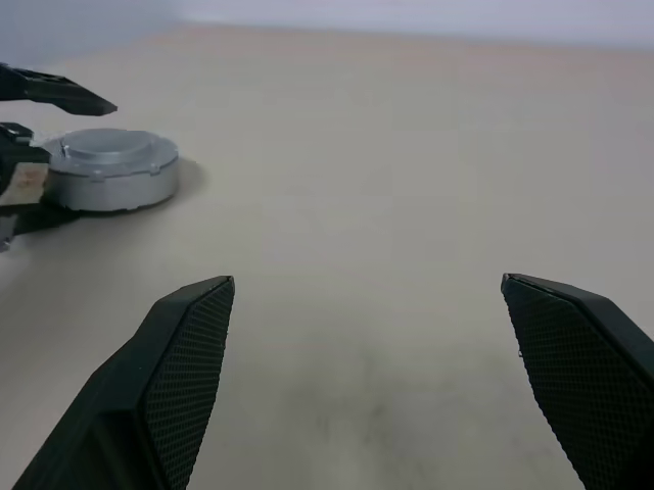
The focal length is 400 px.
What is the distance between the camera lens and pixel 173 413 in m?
0.066

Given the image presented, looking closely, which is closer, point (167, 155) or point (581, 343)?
point (581, 343)

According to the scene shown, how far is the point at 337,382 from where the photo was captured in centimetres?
15.7

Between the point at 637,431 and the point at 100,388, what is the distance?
82 mm

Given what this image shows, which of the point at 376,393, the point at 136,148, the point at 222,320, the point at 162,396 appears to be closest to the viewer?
the point at 162,396

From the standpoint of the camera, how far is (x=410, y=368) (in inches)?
6.25

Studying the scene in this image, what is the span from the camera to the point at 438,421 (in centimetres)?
14.2

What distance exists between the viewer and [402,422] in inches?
5.67

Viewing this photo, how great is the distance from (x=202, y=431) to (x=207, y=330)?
2.0cm

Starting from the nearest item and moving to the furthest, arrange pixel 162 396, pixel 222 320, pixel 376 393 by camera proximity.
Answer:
pixel 162 396 < pixel 222 320 < pixel 376 393

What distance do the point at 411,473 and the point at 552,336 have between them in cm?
7.7

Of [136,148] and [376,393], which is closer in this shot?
[376,393]

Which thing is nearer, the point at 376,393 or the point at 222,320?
the point at 222,320

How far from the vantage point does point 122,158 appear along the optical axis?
24.7 centimetres

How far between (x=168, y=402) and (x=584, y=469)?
73 mm

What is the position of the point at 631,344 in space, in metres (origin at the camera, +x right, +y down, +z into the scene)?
(0.050, 0.016, 0.064)

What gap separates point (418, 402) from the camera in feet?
0.486

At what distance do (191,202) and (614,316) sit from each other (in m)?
0.238

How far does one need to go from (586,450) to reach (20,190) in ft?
0.802

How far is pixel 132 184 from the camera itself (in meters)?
0.247

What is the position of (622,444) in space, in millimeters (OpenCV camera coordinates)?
(47, 31, 62)

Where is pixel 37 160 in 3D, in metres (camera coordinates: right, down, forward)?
(-0.144, -0.042, 0.200)

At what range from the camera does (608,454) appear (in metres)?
0.065
